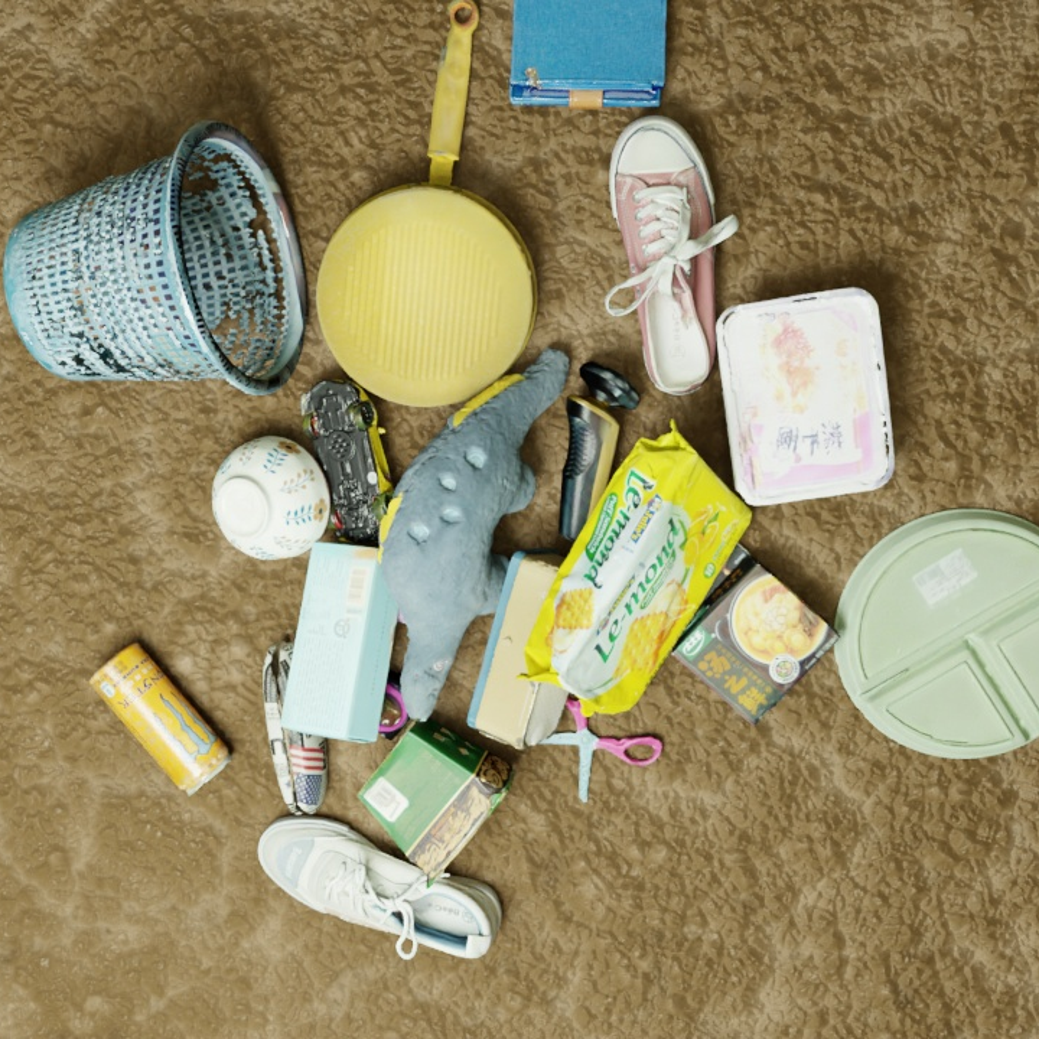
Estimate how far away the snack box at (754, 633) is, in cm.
119.0
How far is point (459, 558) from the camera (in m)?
1.106
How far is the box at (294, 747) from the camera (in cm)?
123.7
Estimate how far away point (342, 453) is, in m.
1.181
